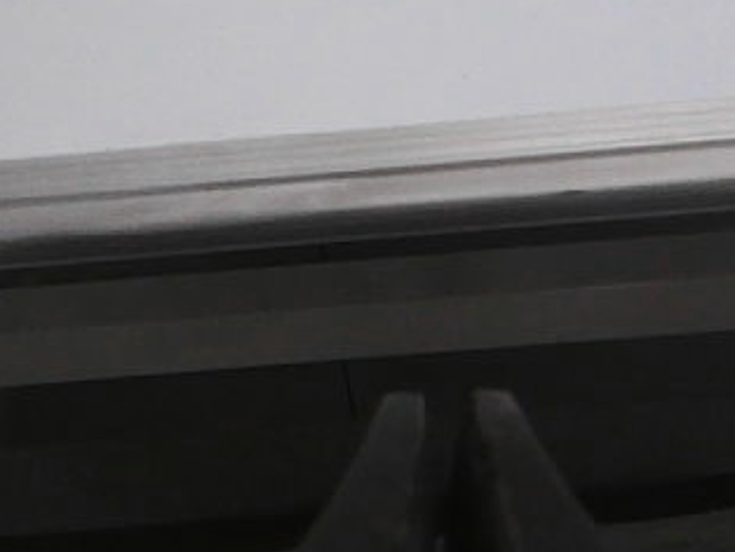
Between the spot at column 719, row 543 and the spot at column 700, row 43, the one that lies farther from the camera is the spot at column 719, row 543.
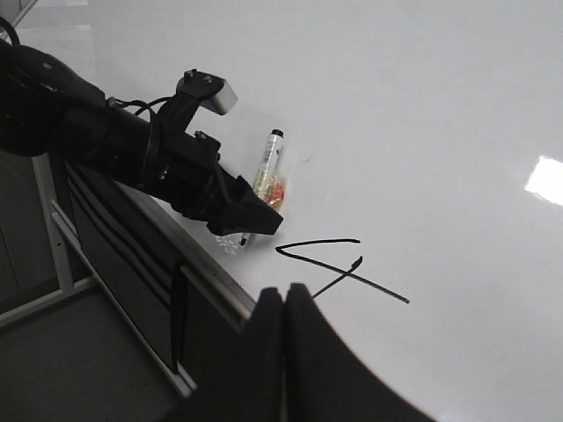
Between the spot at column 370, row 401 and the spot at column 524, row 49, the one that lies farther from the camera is the spot at column 524, row 49.
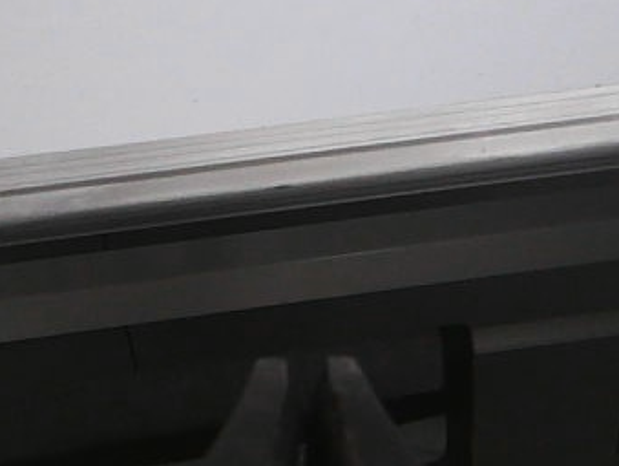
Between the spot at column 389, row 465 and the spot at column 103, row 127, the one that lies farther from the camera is the spot at column 103, row 127.
